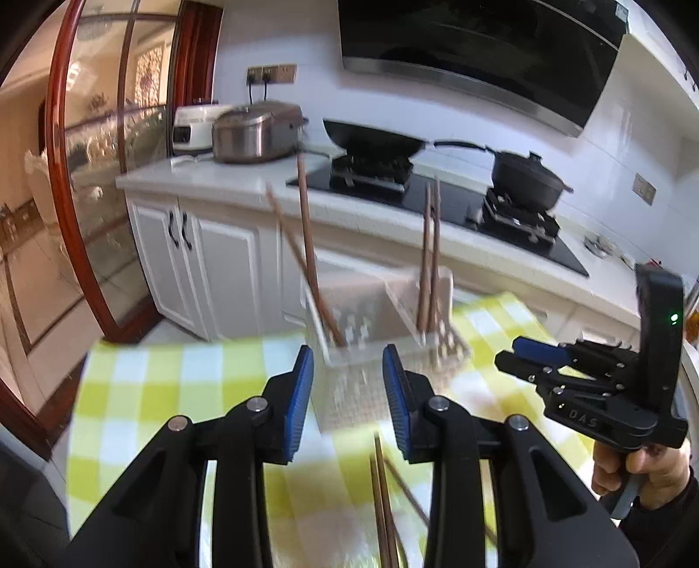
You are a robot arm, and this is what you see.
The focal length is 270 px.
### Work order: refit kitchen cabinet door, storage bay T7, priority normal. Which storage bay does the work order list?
The work order lists storage bay T7.

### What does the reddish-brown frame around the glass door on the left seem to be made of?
It seems to be made of wood.

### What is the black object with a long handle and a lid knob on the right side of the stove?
It is a lidded cooking pot.

### What depth does the camera see the spot at pixel (x=286, y=199) at, in metres?
0.546

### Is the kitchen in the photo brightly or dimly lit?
The kitchen is brightly lit.

